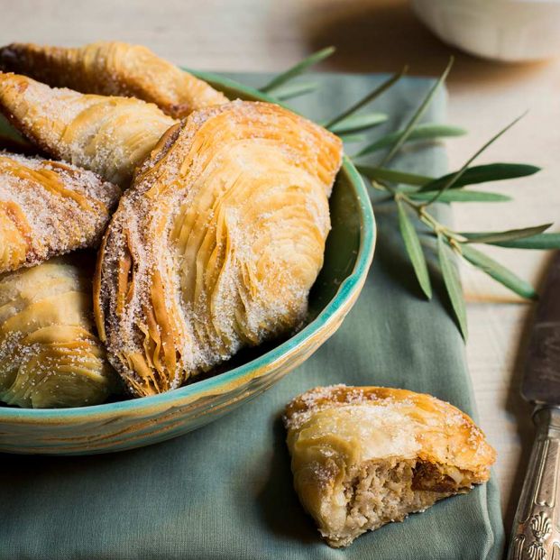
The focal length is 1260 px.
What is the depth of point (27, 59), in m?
0.497
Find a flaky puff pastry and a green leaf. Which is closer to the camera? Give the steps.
Flaky puff pastry: at (215, 242), depth ~ 43.1 cm
Green leaf: at (481, 175), depth ~ 53.9 cm
Depths: 43.1 < 53.9
Answer: flaky puff pastry
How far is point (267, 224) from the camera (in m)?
0.444
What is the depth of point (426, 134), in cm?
59.2
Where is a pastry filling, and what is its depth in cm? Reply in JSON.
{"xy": [393, 493], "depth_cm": 44.0}
